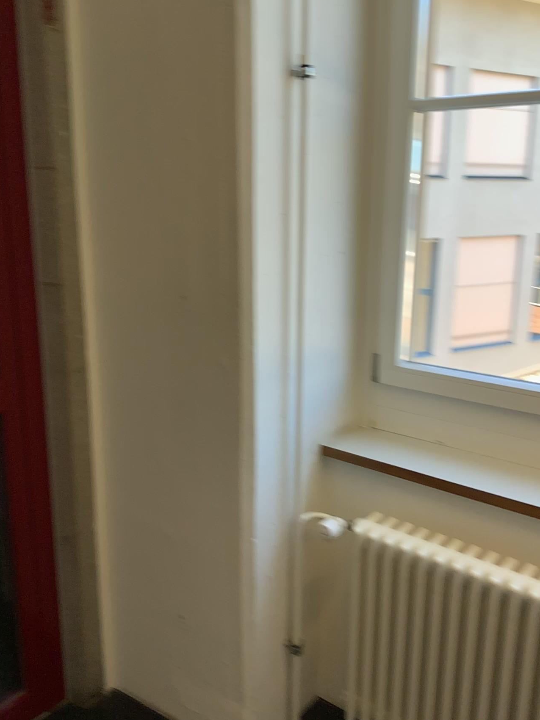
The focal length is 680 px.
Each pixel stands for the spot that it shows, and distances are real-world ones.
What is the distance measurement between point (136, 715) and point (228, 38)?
195 cm

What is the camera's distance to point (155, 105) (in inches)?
64.9

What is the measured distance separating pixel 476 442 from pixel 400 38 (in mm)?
1129

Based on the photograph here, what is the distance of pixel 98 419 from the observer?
6.58ft

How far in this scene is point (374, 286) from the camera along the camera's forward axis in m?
2.01

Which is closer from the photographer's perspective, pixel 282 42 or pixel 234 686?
pixel 282 42

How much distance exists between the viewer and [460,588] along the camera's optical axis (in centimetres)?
163

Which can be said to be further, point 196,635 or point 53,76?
point 196,635

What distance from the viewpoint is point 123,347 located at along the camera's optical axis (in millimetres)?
1884

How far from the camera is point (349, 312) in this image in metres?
2.05

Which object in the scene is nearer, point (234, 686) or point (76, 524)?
point (234, 686)

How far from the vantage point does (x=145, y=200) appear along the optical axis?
1.73 meters

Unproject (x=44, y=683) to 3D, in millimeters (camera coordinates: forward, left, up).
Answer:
(2123, 702, -1007)

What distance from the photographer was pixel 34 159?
70.7 inches

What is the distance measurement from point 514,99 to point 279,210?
633mm

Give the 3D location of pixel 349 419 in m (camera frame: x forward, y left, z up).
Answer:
(2.15, -0.25, -0.19)

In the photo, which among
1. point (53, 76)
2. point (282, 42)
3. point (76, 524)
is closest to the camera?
point (282, 42)

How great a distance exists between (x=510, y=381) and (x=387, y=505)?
476mm

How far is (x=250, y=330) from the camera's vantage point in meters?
1.69

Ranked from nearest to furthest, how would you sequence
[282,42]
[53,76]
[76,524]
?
1. [282,42]
2. [53,76]
3. [76,524]

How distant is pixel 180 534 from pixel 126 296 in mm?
679

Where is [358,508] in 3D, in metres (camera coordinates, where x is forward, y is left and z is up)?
(1.94, -0.25, -0.43)

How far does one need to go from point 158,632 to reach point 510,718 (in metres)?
1.01
